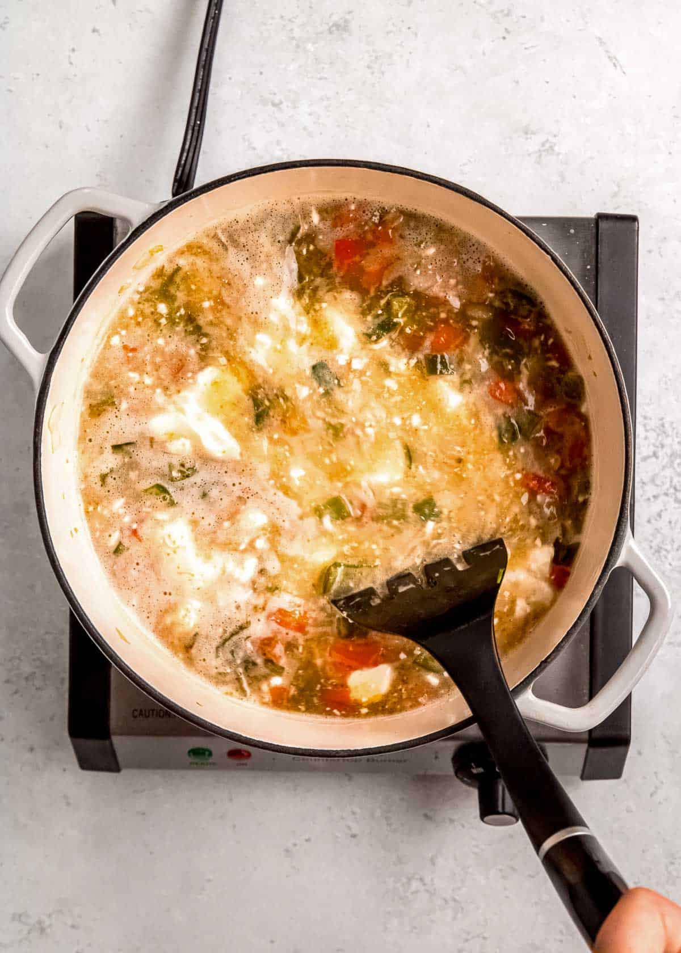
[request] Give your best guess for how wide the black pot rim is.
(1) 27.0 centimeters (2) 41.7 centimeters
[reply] 1
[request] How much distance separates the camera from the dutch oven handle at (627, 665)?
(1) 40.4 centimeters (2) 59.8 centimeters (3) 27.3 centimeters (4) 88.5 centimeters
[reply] 2
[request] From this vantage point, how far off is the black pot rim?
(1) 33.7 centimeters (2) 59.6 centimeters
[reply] 2
